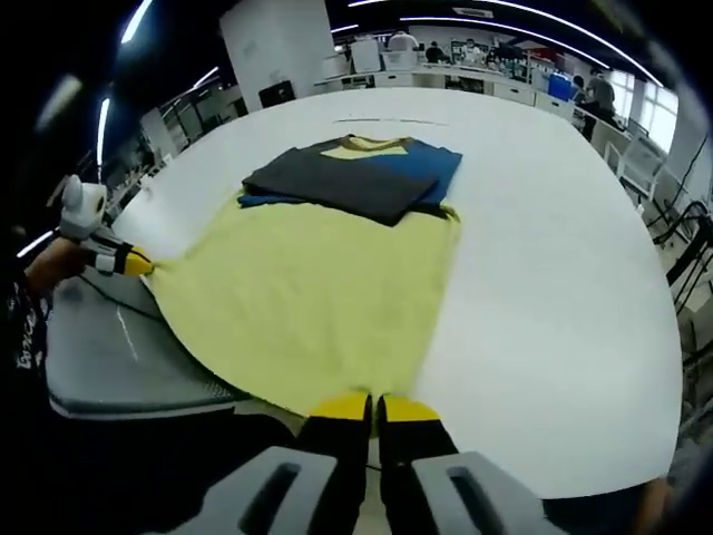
Distance between the point at (352, 380) and the point at (334, 309) please
Give it in cm. Answer in JSON.

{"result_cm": 5.9}

Hey, which is nearer the camera, the point at (334, 309) or the point at (234, 139)? Answer in JSON.

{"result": "point at (334, 309)"}

Tell me how far into the scene the point at (414, 168) sits, measured from the camera. Give it in cm. Answer in JSON.

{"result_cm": 28.8}

Need depth of the point at (292, 311) from the camera. Give it in cm. Answer in JSON.

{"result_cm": 18.4}

How far back from the lens is the point at (406, 211), in cm? Answer in JSON.

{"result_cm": 24.5}

Tell me how far into the scene the point at (352, 380) sits, measured from the camera. Give it in cm. Answer in JSON.

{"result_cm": 14.3}

